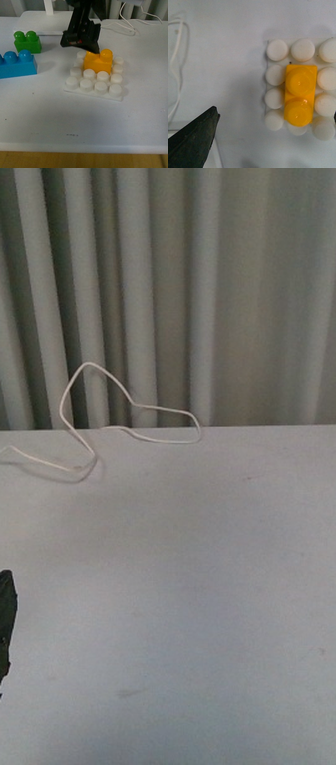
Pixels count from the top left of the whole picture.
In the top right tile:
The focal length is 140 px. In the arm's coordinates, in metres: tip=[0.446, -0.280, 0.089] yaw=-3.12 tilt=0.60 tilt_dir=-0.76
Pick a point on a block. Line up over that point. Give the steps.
Block: pixel (299, 95)
Spot straight below the gripper: (290, 99)
Offset right in the image ≈ 0.009 m
Offset up in the image ≈ 0.007 m
Image right, in the arm's axes = (cos(yaw), sin(yaw)) = (cos(-3.12), sin(-3.12)) = (-1.000, -0.022)
Image up, in the arm's axes = (-sin(yaw), cos(yaw)) = (0.022, -1.000)
Move = offset right · image right + offset up · image up = 0.009 · (-1.000, -0.022) + 0.007 · (0.022, -1.000) = (-0.009, -0.007) m
Target = tip + move = (0.446, -0.280) + (-0.009, -0.007) = (0.437, -0.287) m
Length of the move = √((-0.009)² + (-0.007)²) = 0.011 m
Lined up to begin with (within 0.02 m)? 0.011 < 0.02, so yes
